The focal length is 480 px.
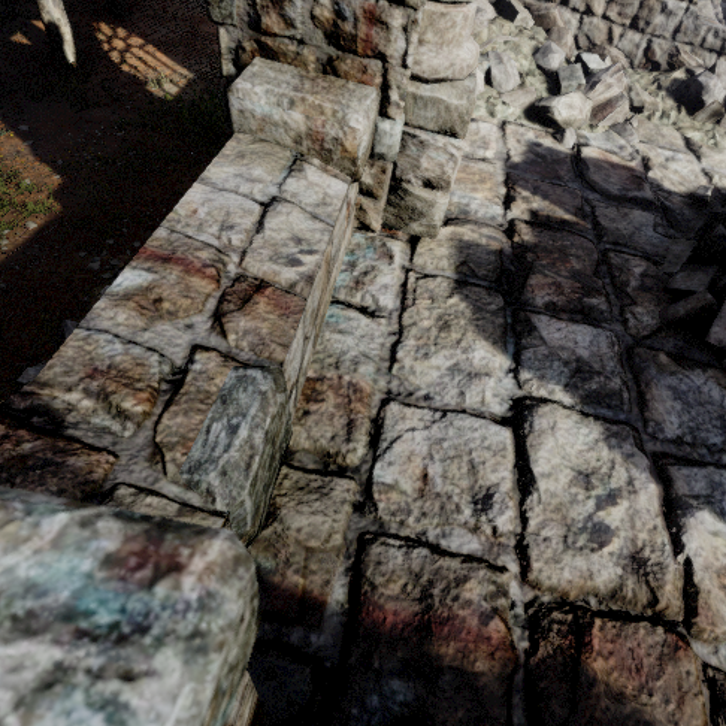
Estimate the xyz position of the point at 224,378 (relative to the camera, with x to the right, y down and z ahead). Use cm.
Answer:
(-57, 7, 207)

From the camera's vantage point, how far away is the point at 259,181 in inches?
113

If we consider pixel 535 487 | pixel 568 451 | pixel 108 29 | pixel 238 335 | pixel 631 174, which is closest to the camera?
pixel 238 335

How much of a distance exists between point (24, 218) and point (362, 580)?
274 inches

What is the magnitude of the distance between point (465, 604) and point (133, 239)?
6.35 metres

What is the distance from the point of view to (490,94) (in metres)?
6.29

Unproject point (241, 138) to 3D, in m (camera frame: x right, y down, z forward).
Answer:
(-0.76, -1.42, 3.10)

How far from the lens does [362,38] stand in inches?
121

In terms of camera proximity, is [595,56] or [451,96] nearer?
[451,96]

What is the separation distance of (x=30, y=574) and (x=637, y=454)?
3.49 metres

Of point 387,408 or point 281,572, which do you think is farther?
point 387,408

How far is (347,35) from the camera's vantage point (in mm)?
3090

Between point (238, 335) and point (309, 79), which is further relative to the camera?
point (309, 79)

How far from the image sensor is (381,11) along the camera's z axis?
2953mm

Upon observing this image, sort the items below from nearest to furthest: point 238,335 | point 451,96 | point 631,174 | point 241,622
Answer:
1. point 241,622
2. point 238,335
3. point 451,96
4. point 631,174

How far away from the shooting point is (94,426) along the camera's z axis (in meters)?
1.76

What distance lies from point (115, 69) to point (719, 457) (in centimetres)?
1146

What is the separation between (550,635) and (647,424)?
5.63 feet

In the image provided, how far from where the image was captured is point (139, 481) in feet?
5.54

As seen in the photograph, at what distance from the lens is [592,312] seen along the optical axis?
3986mm

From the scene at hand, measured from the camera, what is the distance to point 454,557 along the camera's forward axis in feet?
8.43

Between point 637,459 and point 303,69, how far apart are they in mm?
3486

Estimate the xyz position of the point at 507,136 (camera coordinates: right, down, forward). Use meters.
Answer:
(1.83, -2.84, 5.89)
